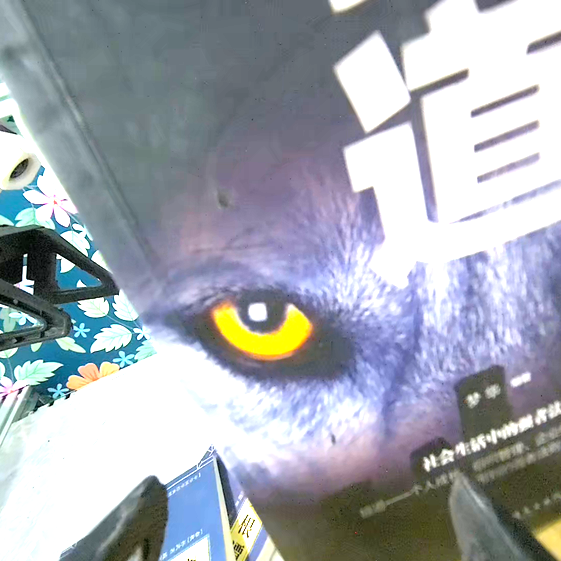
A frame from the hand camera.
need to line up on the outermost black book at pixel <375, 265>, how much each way You'd go 1.6 centimetres right and 6.0 centimetres up.
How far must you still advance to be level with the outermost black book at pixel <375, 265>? Looks like 0.5 centimetres.
